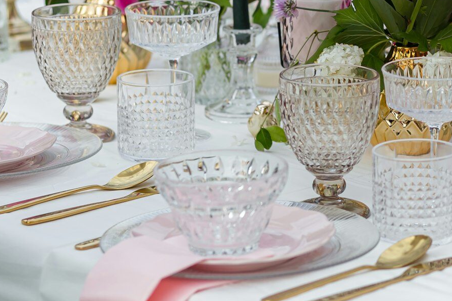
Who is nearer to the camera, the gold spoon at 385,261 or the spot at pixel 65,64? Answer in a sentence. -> Pretty sure it's the gold spoon at 385,261.
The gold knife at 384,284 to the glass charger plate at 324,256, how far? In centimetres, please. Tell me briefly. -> Looks like 8 cm.
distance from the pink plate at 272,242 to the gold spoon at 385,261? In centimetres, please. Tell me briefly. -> About 11 cm.
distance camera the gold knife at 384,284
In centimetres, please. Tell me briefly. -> 142 cm.
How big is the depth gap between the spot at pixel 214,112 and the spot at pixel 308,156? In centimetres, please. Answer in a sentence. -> Depth difference is 43 cm.
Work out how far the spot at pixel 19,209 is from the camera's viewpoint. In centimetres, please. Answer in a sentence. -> Its depth is about 163 cm.
